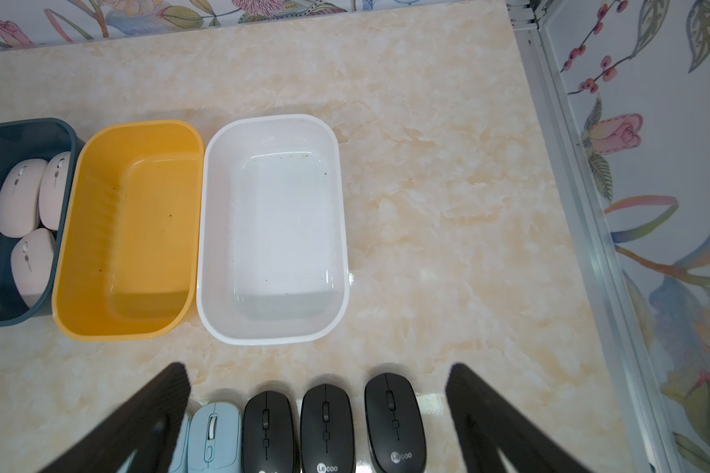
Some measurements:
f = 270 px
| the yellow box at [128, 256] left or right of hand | left |
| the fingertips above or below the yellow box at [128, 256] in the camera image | below |
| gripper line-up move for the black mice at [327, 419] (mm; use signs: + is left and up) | -9, -211 |
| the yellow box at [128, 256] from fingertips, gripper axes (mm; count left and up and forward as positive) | 260, -112, 253 |
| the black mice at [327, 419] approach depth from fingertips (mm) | 112 |
